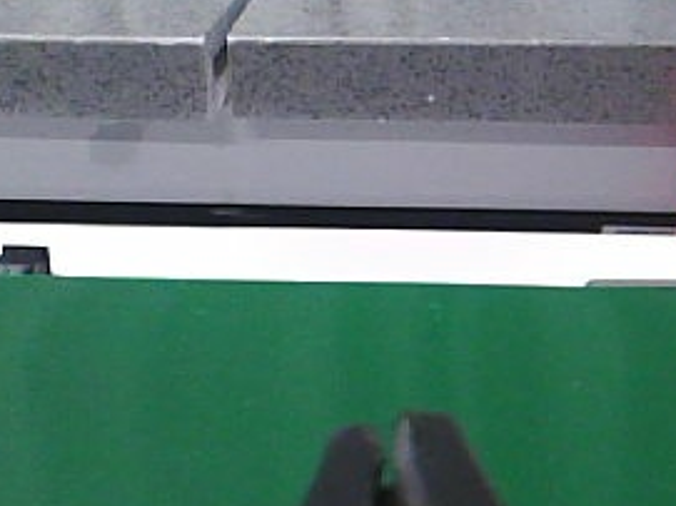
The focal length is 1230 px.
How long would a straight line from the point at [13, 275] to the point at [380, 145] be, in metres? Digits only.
0.211
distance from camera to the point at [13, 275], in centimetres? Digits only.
40.5
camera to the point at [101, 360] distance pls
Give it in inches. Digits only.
14.2
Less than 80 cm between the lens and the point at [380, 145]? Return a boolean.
true
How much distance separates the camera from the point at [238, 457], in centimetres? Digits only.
31.9
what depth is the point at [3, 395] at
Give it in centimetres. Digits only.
34.8
